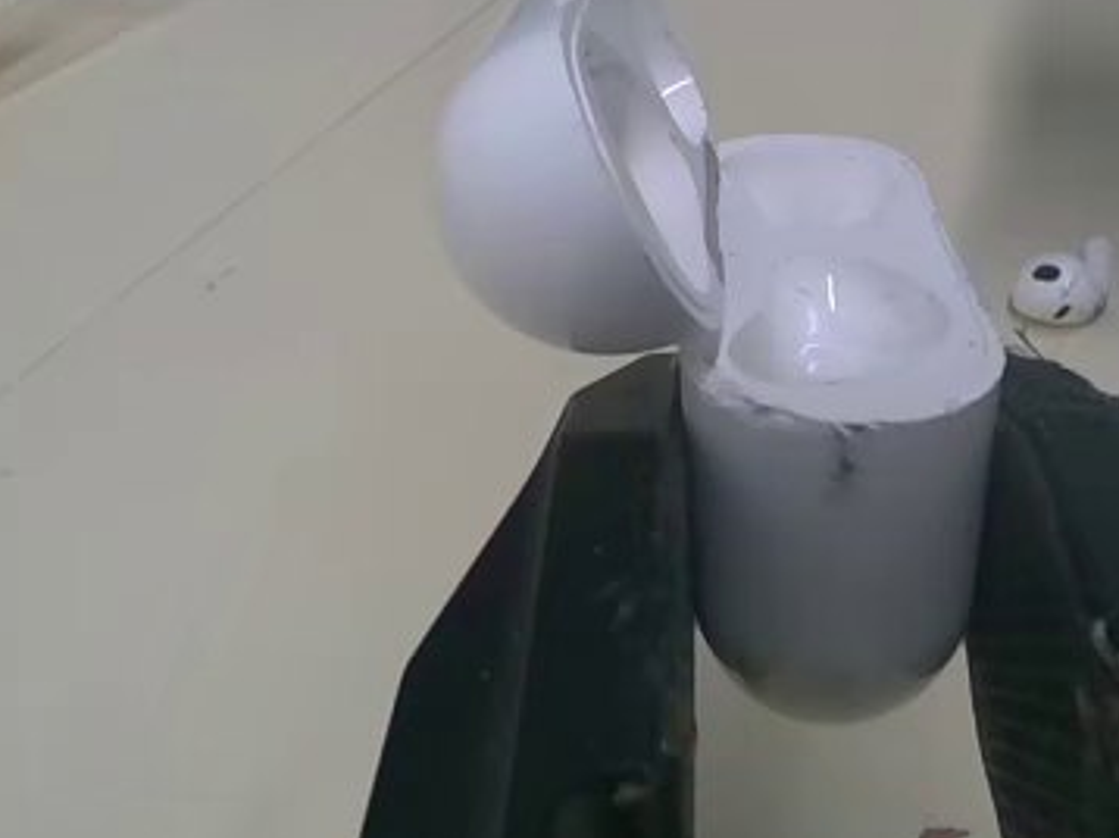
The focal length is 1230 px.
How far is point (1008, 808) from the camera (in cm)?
7.7
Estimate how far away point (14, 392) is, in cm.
30.0
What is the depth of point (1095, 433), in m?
0.077
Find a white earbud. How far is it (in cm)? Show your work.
Position in the image: (1064, 289)
Edge pixels: (1012, 306), (1110, 274)
Apparent span = √((1110 − 1012)² + (306 − 274)²) = 103 px
Physical span ≈ 2.3 cm
Distance from the camera = focal length × physical span ÷ apparent span = 1230 × 2.3 ÷ 103 = 27.5 cm
